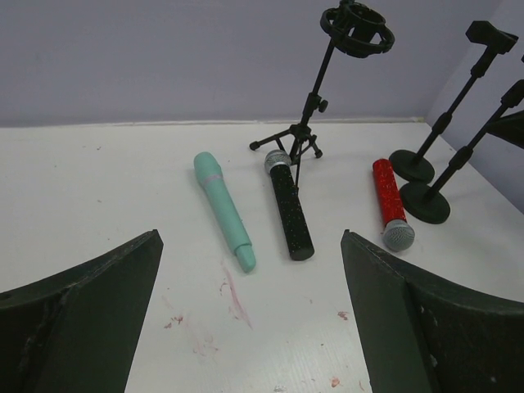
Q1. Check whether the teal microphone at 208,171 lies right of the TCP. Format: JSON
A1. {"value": false}

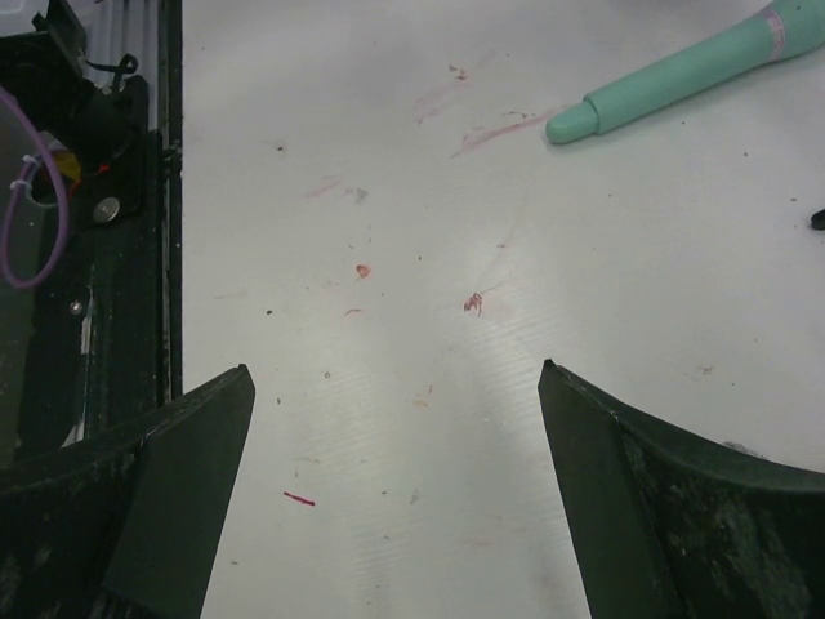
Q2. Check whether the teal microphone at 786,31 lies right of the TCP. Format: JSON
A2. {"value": true}

